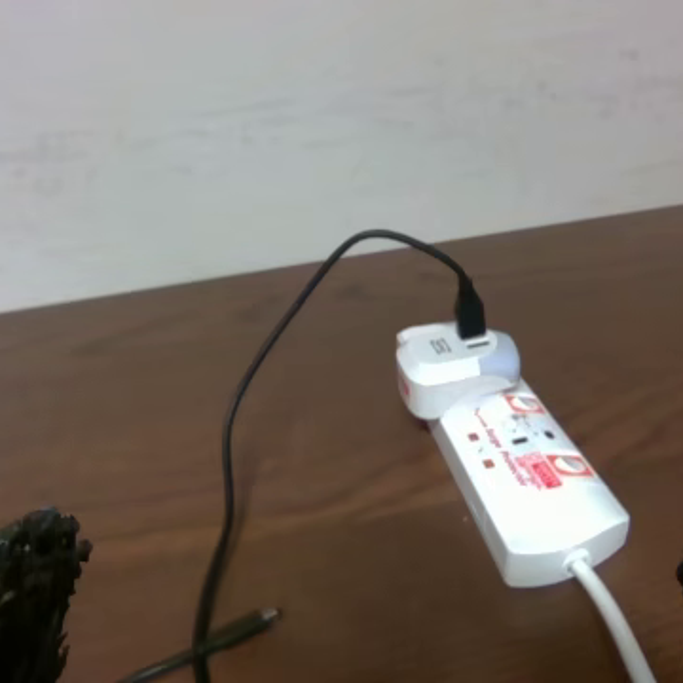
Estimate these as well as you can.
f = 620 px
Operator: Going 20 in along the direction the fingers point: short of the narrow white power strip at (x=515, y=473) still?
Robot: nope
Operator: Is the narrow white power strip at (x=515, y=473) on the gripper's right or left side?
Robot: right
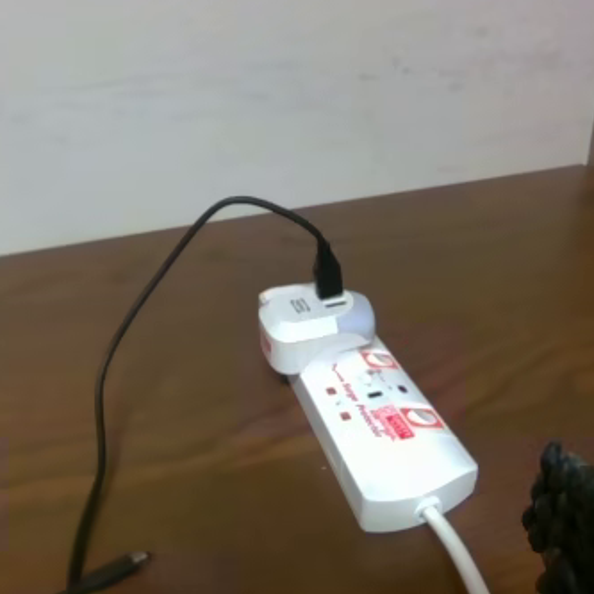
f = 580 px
Operator: Going 20 in along the direction the fingers point: short of the white adapter block at (x=304, y=323) still?
Robot: nope
Operator: Is the white adapter block at (x=304, y=323) on the gripper's right or left side?
Robot: right
